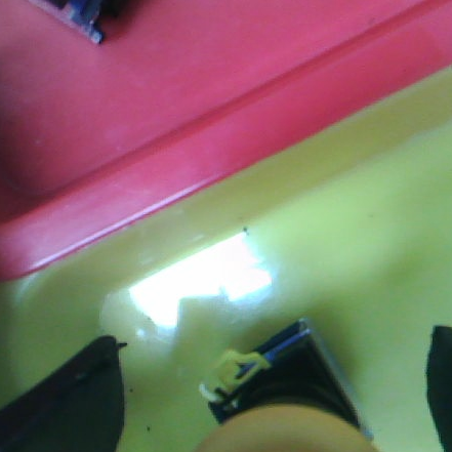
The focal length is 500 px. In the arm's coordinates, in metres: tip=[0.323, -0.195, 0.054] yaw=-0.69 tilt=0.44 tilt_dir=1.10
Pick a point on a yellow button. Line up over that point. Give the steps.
Yellow button: pixel (285, 445)
Where the gripper would land: (280, 370)
Error right in the image ≈ 0.005 m
Error up in the image ≈ -0.004 m
Image right, in the arm's axes = (cos(yaw), sin(yaw)) = (cos(-0.69), sin(-0.69)) = (0.771, -0.637)
Image up, in the arm's axes = (-sin(yaw), cos(yaw)) = (0.637, 0.771)
Move = error right · image right + error up · image up = 0.005 · (0.771, -0.637) + (-0.004) · (0.637, 0.771) = (0.001, -0.006) m
Target = tip + move = (0.323, -0.195) + (0.001, -0.006) = (0.324, -0.201) m
Length of the move = √(0.001² + (-0.006)²) = 0.006 m
Lined up before the move (within 0.02 m)? 0.006 < 0.02, so yes
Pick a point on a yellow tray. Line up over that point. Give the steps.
Yellow tray: pixel (439, 235)
Where the gripper would land: (280, 370)
Error right in the image ≈ 0.046 m
Error up in the image ≈ 0.033 m
Image right, in the arm's axes = (cos(yaw), sin(yaw)) = (cos(-0.69), sin(-0.69)) = (0.771, -0.637)
Image up, in the arm's axes = (-sin(yaw), cos(yaw)) = (0.637, 0.771)
Move = error right · image right + error up · image up = 0.046 · (0.771, -0.637) + 0.033 · (0.637, 0.771) = (0.056, -0.004) m
Target = tip + move = (0.323, -0.195) + (0.056, -0.004) = (0.379, -0.199) m
Length of the move = √(0.056² + (-0.004)²) = 0.056 m
Lined up before the move (within 0.02 m)? 0.056 ≥ 0.02, so no
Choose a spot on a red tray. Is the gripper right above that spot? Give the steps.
Red tray: pixel (153, 113)
Where the gripper would land: (280, 370)
Error right in the image ≈ -0.039 m
Error up in the image ≈ 0.073 m
Image right, in the arm's axes = (cos(yaw), sin(yaw)) = (cos(-0.69), sin(-0.69)) = (0.771, -0.637)
Image up, in the arm's axes = (-sin(yaw), cos(yaw)) = (0.637, 0.771)
Move = error right · image right + error up · image up = -0.039 · (0.771, -0.637) + 0.073 · (0.637, 0.771) = (0.016, 0.081) m
Target = tip + move = (0.323, -0.195) + (0.016, 0.081) = (0.339, -0.114) m
Length of the move = √(0.016² + 0.081²) = 0.083 m
Lined up (within 0.02 m)? 0.083 ≥ 0.02, so no
